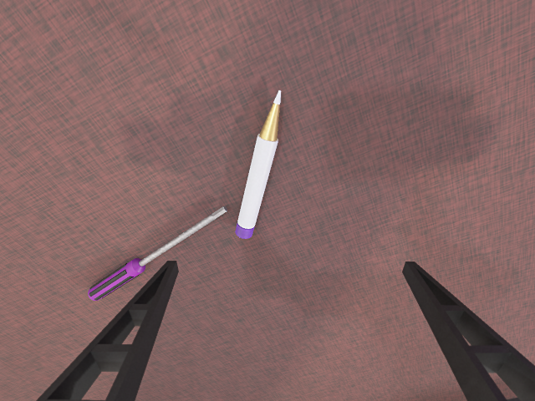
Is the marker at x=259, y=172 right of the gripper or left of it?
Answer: Left, as far as I can tell.
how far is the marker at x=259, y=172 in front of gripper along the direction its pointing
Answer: Roughly 0.061 m ahead of the tips.
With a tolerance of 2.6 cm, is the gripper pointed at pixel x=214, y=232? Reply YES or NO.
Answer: NO
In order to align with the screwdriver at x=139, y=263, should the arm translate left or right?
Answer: Left, judging by the image.
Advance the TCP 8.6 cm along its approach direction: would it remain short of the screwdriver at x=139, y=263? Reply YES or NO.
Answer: NO
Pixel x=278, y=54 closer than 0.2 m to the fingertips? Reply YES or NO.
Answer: YES
